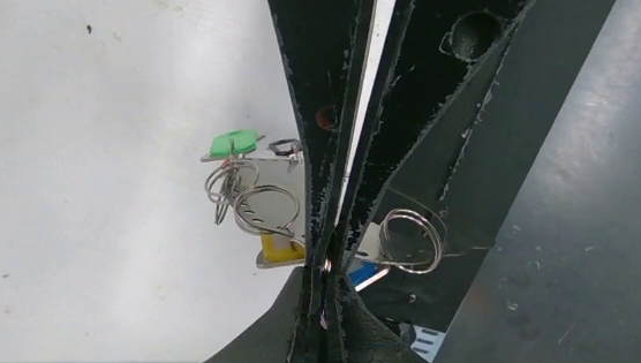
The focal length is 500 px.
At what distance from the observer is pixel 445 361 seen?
1.597 feet

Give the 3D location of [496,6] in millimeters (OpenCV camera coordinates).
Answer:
(28, -27, 80)

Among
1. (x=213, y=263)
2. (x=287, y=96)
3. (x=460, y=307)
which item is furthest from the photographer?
(x=460, y=307)

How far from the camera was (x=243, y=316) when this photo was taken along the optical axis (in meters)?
0.455

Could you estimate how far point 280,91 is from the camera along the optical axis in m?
0.406

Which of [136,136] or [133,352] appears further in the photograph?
[133,352]

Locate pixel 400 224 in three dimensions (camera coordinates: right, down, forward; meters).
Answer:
(0.071, 0.038, 0.443)

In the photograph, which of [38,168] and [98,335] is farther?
[98,335]

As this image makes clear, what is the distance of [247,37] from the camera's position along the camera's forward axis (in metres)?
0.393

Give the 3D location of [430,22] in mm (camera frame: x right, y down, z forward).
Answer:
(18, -26, 85)

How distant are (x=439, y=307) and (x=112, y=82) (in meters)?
0.345

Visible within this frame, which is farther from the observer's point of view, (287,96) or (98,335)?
(98,335)

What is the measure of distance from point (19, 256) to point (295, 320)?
16.27 inches

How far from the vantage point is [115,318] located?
44.6 cm

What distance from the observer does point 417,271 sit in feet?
1.495

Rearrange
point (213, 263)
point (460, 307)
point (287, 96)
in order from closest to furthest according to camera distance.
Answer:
point (287, 96), point (213, 263), point (460, 307)

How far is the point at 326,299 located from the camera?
0.373 feet

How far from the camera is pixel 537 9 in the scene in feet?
1.327

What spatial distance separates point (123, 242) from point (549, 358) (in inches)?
16.86

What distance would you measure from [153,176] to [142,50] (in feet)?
0.326

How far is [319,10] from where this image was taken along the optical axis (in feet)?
0.291

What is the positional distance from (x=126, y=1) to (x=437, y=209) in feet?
0.982

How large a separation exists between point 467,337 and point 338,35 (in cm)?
45.1
